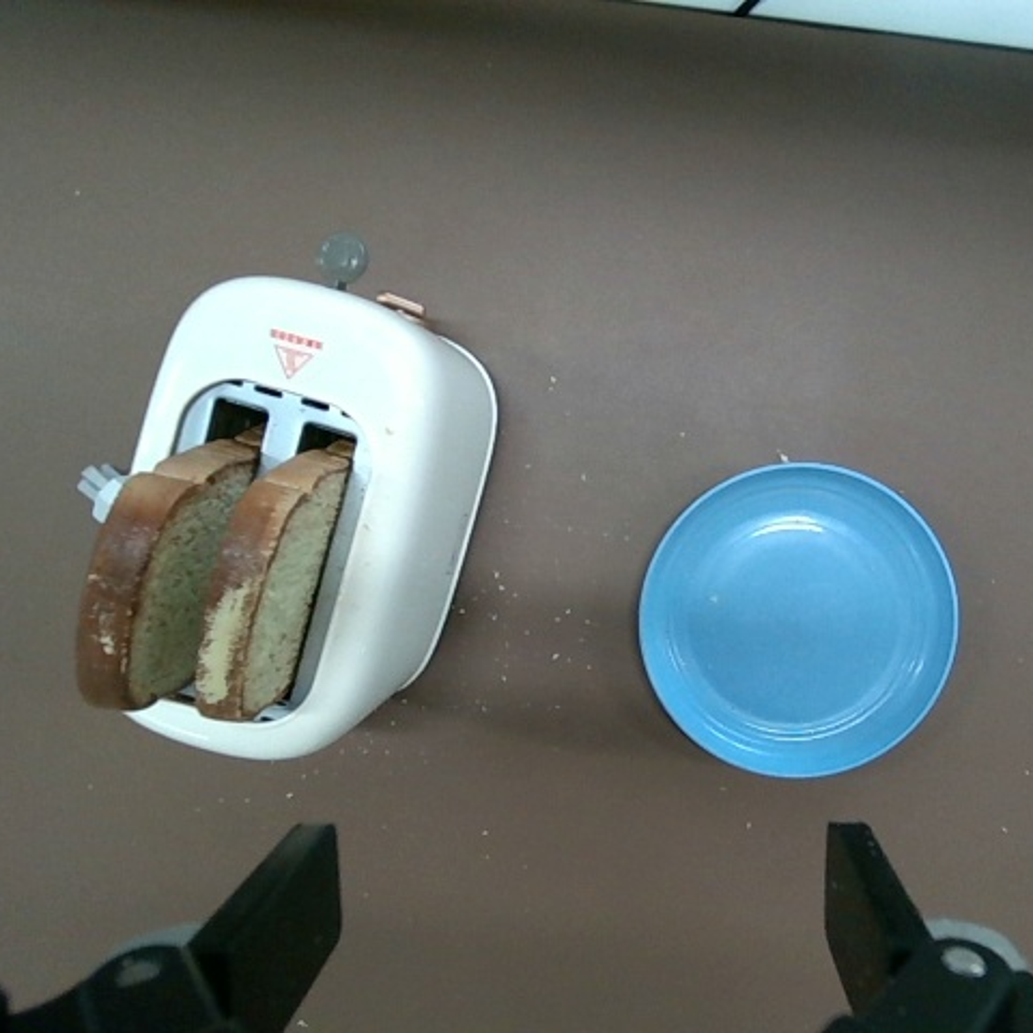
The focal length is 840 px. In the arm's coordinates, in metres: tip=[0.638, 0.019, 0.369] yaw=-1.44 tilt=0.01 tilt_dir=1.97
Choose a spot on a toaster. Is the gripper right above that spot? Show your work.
Toaster: pixel (405, 496)
Going straight down, the gripper lands at: (626, 570)
Error right in the picture ≈ -0.095 m
Error up in the picture ≈ 0.058 m
Picture right, in the arm's axes = (cos(yaw), sin(yaw)) = (cos(-1.44), sin(-1.44)) = (0.130, -0.991)
Picture up, in the arm's axes = (-sin(yaw), cos(yaw)) = (0.991, 0.130)
Move = error right × picture right + error up × picture up = -0.095 × (0.130, -0.991) + 0.058 × (0.991, 0.130) = (0.045, 0.102) m
New position = tip + move = (0.638, 0.019) + (0.045, 0.102) = (0.683, 0.121) m
Distance to move = √(0.045² + 0.102²) = 0.111 m
Lined up (within 0.02 m)? 0.111 ≥ 0.02, so no
